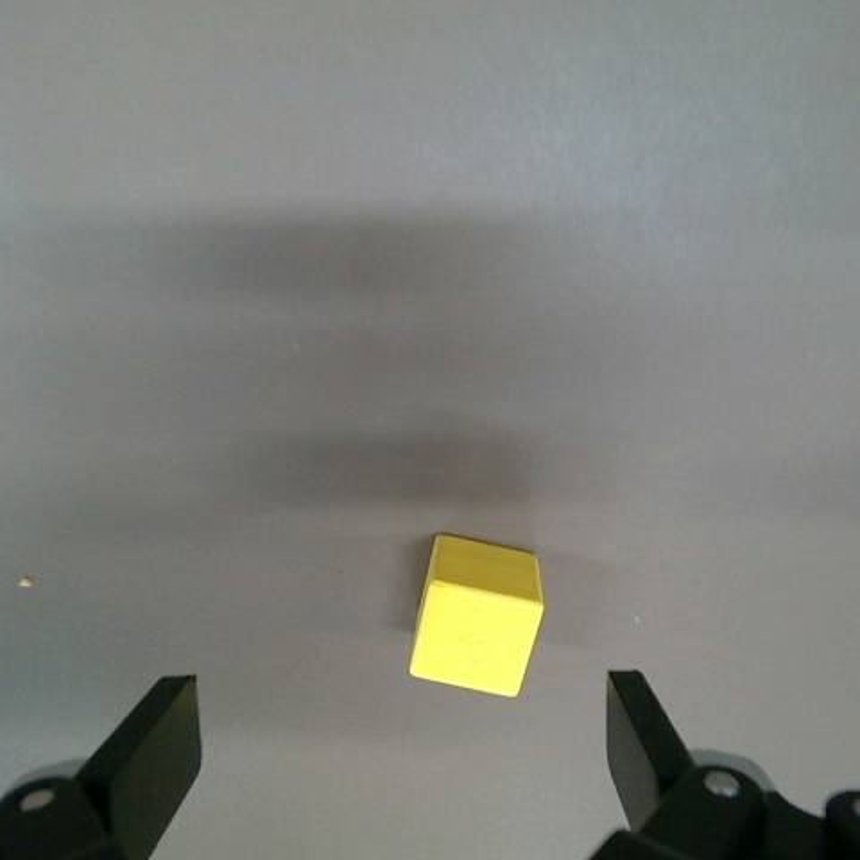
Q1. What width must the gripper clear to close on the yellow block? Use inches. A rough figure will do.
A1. 2 inches

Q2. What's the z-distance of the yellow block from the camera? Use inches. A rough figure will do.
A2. 12 inches

